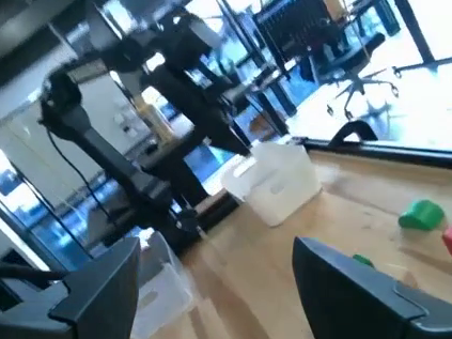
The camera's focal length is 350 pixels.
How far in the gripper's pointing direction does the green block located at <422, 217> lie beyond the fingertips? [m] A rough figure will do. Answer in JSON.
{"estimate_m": 0.26}
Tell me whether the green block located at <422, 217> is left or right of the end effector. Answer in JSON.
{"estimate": "right"}
